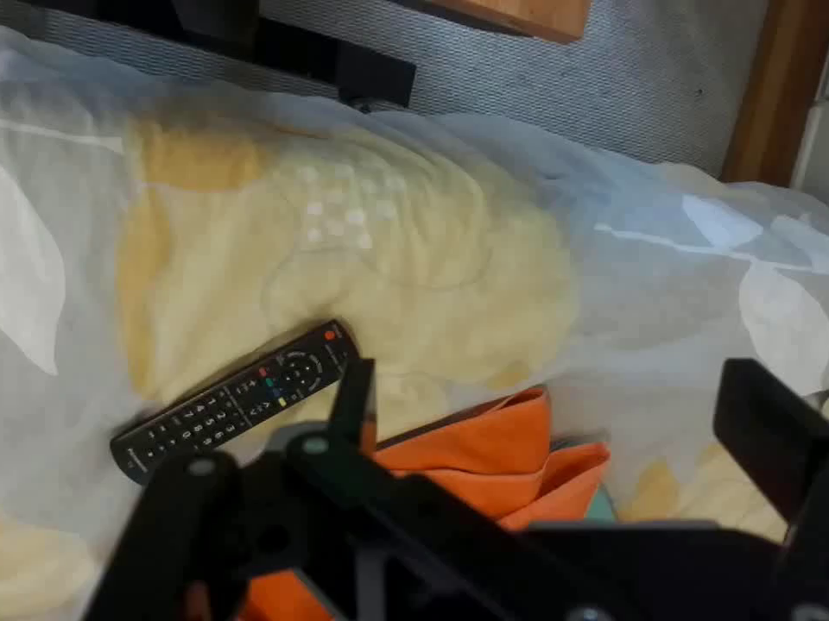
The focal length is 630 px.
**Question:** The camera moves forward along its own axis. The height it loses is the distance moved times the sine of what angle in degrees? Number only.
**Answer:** 70

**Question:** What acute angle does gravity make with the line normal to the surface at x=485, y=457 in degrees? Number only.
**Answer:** 8

